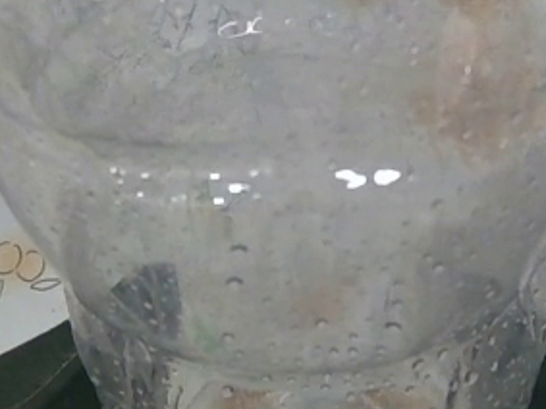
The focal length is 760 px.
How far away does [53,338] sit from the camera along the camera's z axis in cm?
10.9

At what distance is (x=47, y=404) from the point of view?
0.09 meters

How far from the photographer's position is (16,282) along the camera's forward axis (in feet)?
0.72

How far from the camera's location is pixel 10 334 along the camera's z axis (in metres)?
0.21
